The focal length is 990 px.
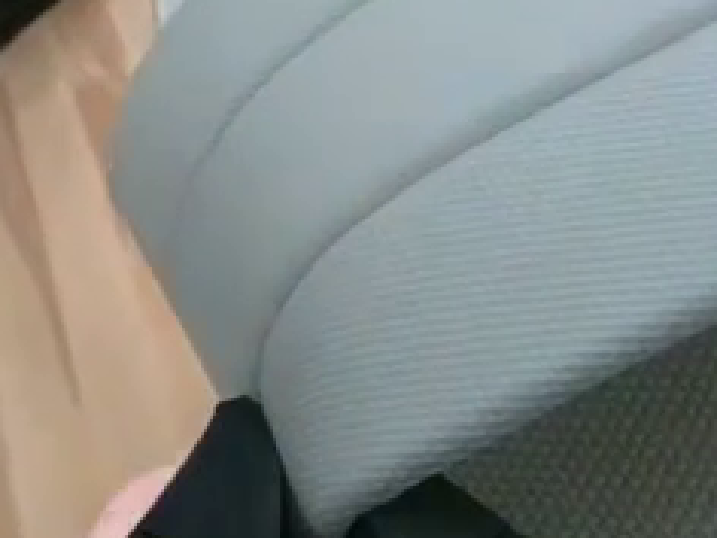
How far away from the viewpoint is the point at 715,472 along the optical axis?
132 millimetres

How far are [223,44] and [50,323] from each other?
1.365 ft

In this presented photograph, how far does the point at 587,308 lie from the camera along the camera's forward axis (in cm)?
8.0

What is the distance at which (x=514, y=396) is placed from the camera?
7.9cm

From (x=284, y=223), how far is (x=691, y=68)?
38mm

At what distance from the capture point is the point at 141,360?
450 millimetres

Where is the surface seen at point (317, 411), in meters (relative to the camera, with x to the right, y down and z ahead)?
(-0.004, 0.013, 0.088)

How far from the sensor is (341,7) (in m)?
0.10

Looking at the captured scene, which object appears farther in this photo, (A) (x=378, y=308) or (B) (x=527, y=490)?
(B) (x=527, y=490)

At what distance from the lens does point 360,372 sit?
8.6 cm

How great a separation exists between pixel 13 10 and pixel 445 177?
0.66m

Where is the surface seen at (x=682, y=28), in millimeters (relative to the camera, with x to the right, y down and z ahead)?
(26, -20, 87)

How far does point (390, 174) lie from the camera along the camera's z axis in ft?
0.29

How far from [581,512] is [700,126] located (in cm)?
6.3

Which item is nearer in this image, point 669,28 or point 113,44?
point 669,28

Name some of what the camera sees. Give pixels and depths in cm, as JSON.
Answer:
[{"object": "ribbed strap", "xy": [560, 37], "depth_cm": 8.8}]

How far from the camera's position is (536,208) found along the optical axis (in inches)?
3.30

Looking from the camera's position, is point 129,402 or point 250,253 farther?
point 129,402
